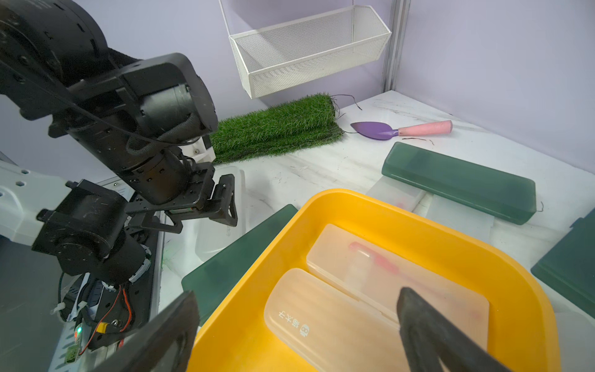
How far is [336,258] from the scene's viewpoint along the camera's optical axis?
0.915 feet

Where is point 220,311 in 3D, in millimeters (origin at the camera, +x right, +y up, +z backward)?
(-74, -122, -210)

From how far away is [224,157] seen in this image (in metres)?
0.51

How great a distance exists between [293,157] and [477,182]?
33.8cm

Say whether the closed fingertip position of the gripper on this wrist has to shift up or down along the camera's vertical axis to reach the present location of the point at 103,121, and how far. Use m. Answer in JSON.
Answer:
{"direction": "up", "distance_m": 0.097}

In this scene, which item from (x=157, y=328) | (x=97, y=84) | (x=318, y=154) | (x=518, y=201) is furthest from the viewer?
(x=318, y=154)

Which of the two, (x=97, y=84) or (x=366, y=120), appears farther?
(x=366, y=120)

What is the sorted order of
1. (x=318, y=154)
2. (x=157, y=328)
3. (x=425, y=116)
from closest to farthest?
(x=157, y=328), (x=318, y=154), (x=425, y=116)

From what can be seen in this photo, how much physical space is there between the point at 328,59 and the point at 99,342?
22.05 inches

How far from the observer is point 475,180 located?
31.5 cm

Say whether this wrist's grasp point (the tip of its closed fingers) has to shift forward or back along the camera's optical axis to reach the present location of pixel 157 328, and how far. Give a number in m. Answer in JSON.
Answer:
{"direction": "back", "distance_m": 0.023}

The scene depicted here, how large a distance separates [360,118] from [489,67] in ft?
0.92

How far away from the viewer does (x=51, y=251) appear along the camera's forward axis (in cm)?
24.7

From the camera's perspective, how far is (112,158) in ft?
0.64

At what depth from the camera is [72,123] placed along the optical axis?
0.18 metres

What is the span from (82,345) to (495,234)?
569 millimetres

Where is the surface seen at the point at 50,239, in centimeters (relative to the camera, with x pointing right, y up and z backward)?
(-27.9, -6.2, -23.8)

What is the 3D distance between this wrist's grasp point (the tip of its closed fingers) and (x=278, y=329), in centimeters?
16.9

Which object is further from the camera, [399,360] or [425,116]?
[425,116]

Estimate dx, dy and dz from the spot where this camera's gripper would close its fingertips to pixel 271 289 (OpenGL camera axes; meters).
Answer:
(-0.028, -0.075, -0.165)

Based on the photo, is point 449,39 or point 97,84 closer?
point 97,84

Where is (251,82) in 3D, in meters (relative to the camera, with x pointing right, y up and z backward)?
(-0.081, 0.179, -0.404)

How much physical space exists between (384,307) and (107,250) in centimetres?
34.3

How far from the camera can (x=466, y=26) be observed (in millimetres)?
469

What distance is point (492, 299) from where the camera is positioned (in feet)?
0.72

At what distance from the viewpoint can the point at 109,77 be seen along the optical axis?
165 mm

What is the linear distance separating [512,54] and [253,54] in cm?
53.8
